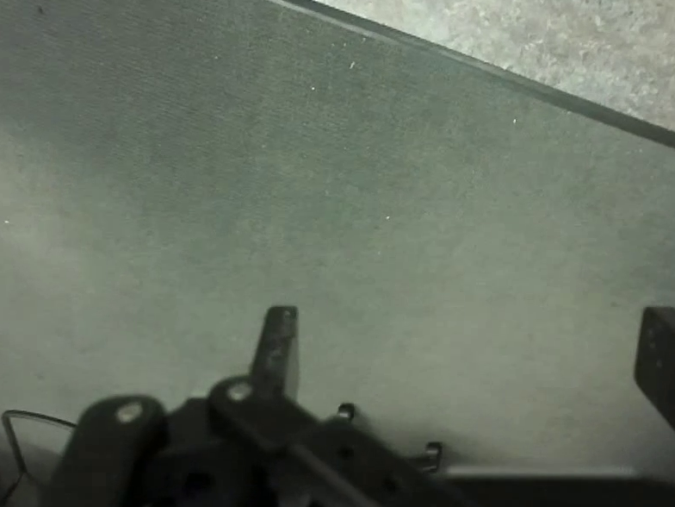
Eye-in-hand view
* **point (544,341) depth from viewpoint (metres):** 1.9
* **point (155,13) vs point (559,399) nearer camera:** point (155,13)
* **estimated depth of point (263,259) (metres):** 2.0
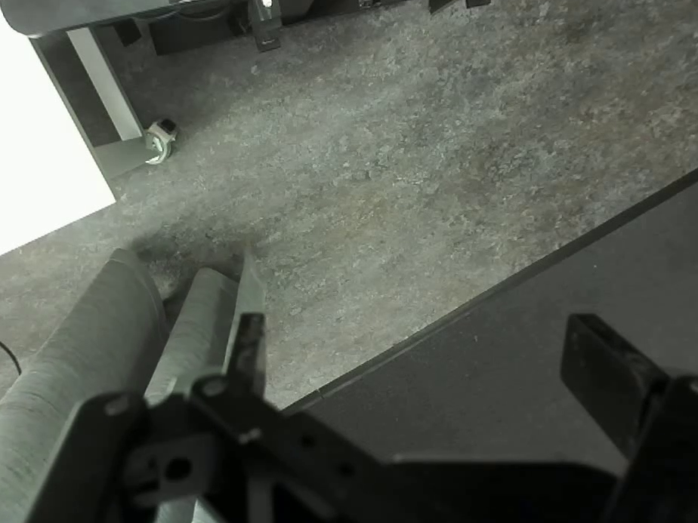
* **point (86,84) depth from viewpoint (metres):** 1.2
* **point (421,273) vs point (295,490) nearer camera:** point (295,490)
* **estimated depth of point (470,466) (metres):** 0.1
